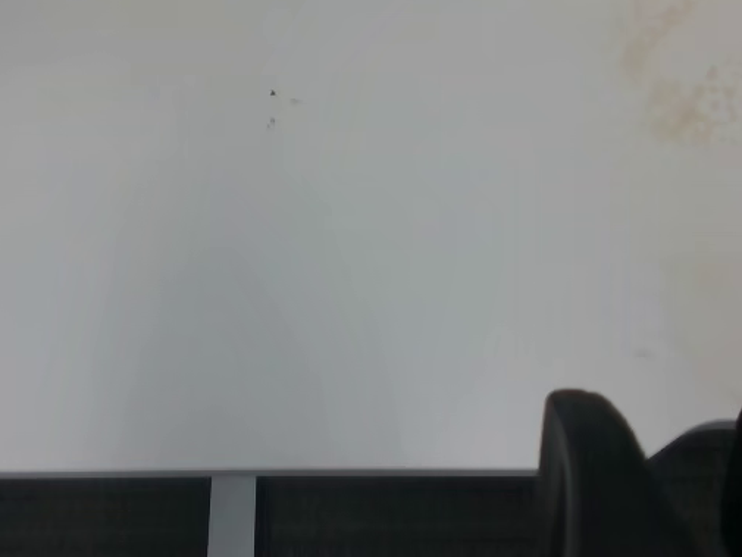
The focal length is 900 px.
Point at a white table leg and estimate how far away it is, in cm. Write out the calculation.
Position in the image: (232, 519)
Edge pixels: (209, 533), (253, 534)
Span in pixels = sqrt((253 - 209)^2 + (534 - 533)^2) = 44 px
Physical span: about 6.7 cm
Distance = focal length * physical span / span in pixels = 900 * 6.7 / 44 = 137.0 cm
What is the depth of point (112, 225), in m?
0.530
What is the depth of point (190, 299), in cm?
50.9
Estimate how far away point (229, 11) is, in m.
0.601
